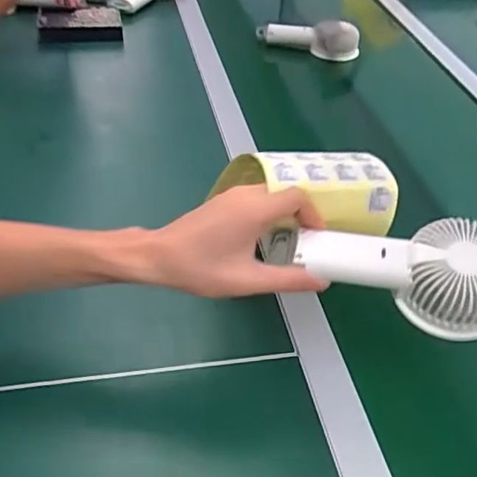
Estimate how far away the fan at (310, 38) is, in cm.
103.1
